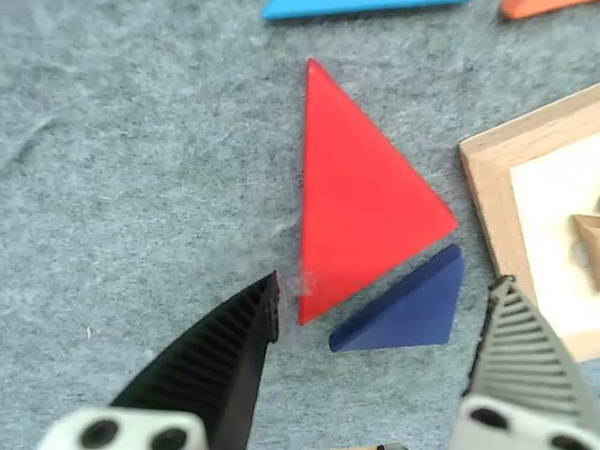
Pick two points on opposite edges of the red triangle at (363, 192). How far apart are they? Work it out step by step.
True size ≈ 4.0 cm
Edge pixels: (304, 191), (436, 195)
Apparent size = √((436 - 304)² + (195 - 191)²) = 132 px
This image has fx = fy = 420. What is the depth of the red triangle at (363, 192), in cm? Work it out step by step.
Distance = focal length · true size / apparent size = 420 · 4.0 / 132 = 12.7 cm
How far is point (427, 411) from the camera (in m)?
0.221
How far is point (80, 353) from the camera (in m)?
0.182
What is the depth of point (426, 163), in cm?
12.8
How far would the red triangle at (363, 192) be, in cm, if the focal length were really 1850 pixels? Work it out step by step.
Distance = focal length · true size / apparent size = 1850 · 4.0 / 132 = 56.1 cm
